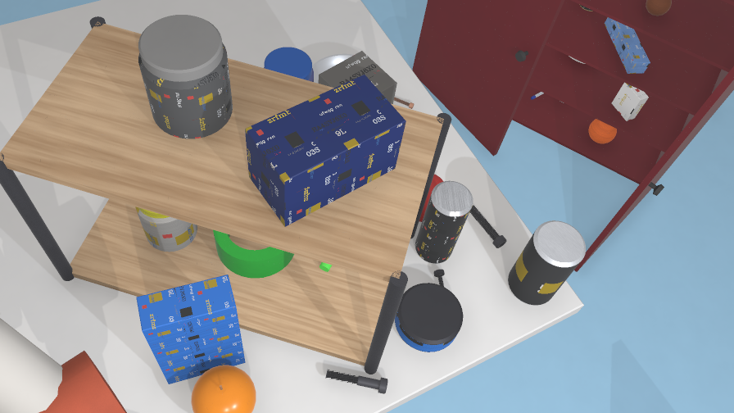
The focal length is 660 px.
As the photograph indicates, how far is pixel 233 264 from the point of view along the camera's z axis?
0.85 meters

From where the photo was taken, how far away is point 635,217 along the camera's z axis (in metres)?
1.88

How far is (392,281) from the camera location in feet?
2.03

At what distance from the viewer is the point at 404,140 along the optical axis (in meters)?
0.71

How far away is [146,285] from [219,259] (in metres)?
0.10

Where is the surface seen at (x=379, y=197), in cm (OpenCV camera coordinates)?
(1.3, -0.9, 66.6)

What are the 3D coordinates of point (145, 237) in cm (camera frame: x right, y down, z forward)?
(-29.6, 4.1, 88.8)

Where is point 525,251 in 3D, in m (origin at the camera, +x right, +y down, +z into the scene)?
(0.203, 0.058, 0.850)

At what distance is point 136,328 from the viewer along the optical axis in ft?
2.73

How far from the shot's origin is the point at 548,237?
32.31 inches

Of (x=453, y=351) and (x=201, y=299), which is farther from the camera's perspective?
(x=453, y=351)

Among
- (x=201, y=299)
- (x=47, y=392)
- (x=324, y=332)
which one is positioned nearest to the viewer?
(x=47, y=392)

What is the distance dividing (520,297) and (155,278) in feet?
1.59

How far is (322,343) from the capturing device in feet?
2.73

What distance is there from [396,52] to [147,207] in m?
0.62

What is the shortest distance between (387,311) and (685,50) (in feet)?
4.11

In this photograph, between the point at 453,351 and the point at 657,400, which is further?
the point at 657,400

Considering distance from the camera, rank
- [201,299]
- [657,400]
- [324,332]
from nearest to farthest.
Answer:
[201,299] → [324,332] → [657,400]

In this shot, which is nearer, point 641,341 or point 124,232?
point 124,232

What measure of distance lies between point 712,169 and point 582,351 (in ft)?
2.55

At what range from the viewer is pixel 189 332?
0.69 meters

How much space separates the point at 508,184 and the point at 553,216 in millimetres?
154

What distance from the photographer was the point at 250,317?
842 millimetres
